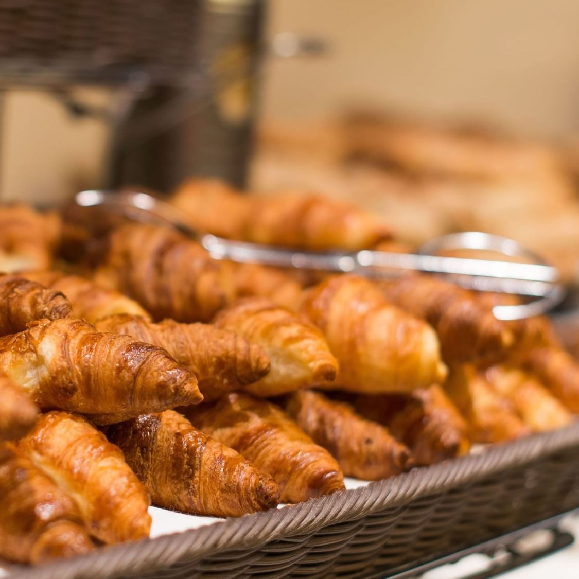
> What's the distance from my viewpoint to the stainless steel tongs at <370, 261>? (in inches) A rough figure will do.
Around 30 inches.
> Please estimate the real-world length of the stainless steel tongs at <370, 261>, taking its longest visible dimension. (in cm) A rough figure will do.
Around 25 centimeters.
